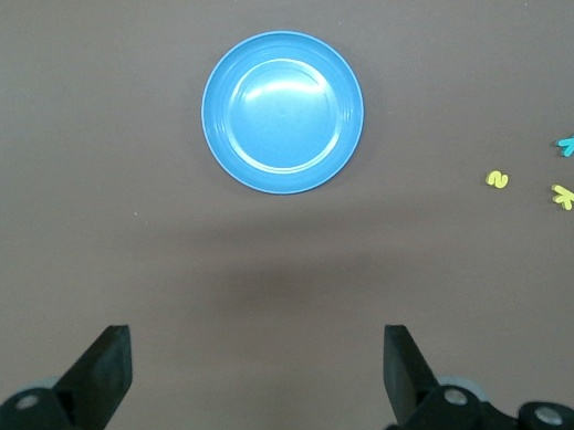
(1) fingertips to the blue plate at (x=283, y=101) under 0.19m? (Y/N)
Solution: N
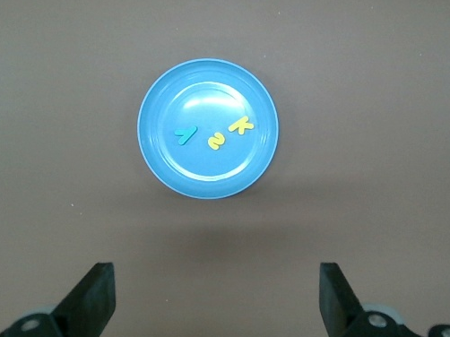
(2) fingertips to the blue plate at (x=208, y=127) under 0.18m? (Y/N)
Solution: N
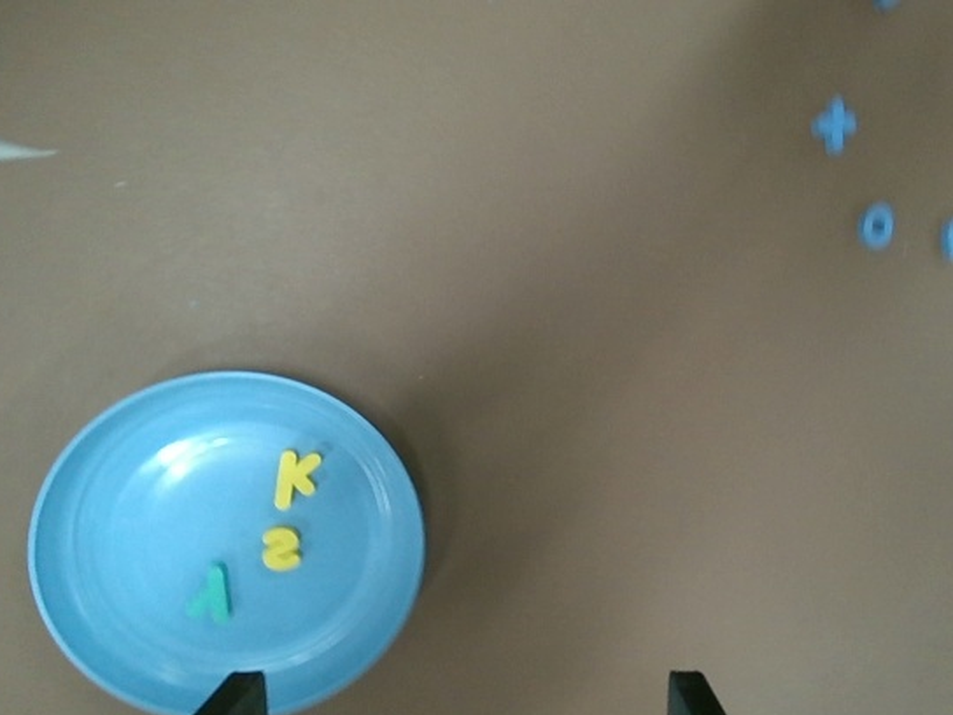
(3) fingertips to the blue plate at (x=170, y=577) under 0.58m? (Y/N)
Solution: Y
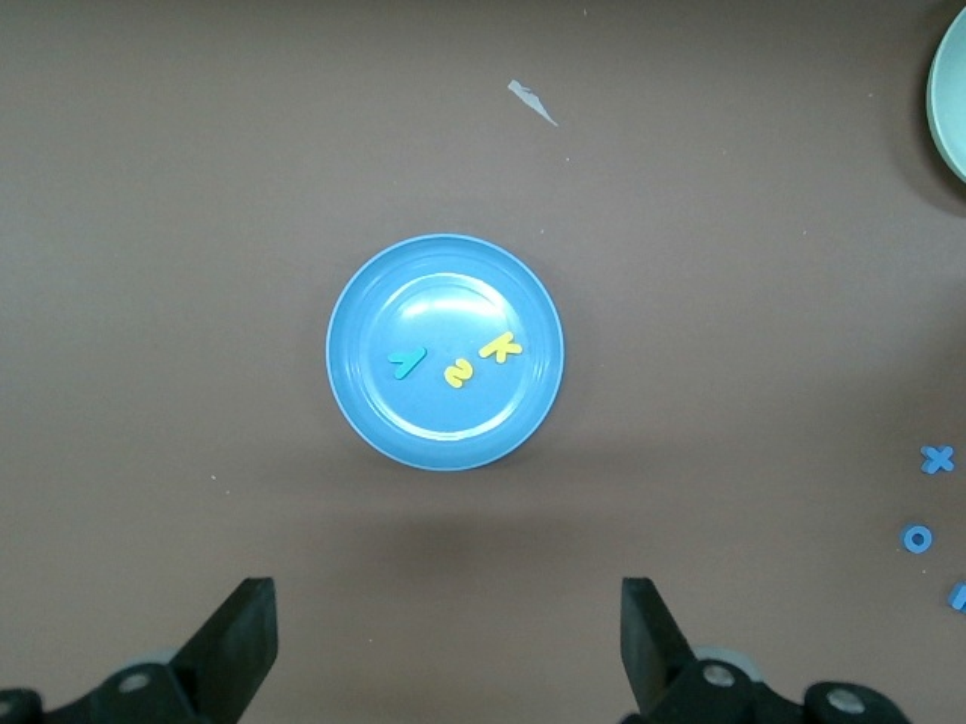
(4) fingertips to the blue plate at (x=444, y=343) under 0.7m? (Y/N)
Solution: Y
